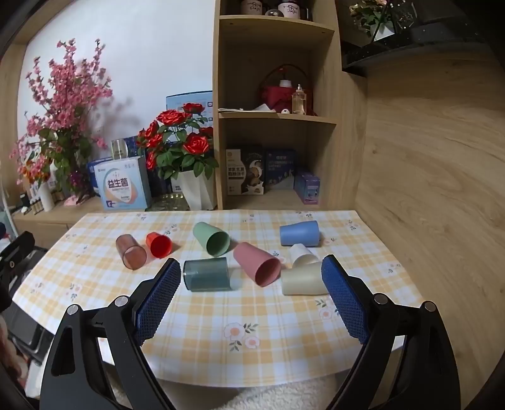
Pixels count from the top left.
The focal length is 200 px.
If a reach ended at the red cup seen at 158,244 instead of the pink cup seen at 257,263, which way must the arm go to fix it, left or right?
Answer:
right
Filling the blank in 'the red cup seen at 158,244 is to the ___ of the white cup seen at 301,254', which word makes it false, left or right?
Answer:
right
